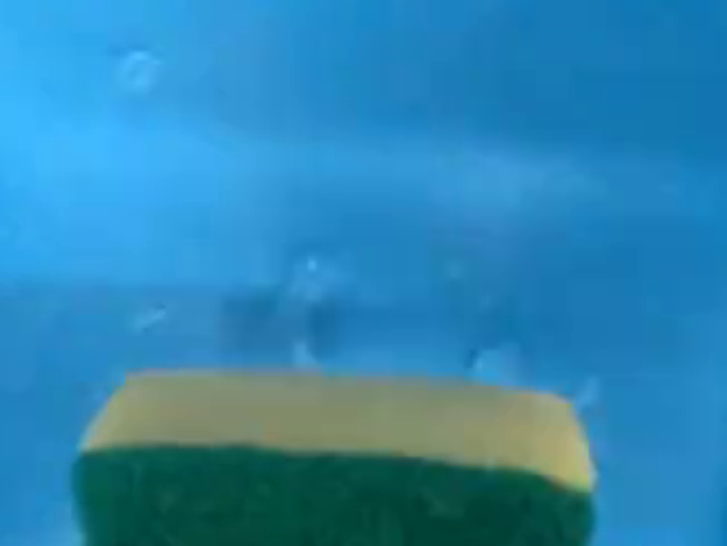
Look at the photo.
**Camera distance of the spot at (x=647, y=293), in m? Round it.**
I'd say 0.17 m.

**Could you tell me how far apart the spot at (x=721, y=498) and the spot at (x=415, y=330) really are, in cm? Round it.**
About 9 cm, straight-line.

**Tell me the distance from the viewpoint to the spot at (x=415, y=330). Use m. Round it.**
Depth: 0.18 m.

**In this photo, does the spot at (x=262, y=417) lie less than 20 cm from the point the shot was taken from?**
yes

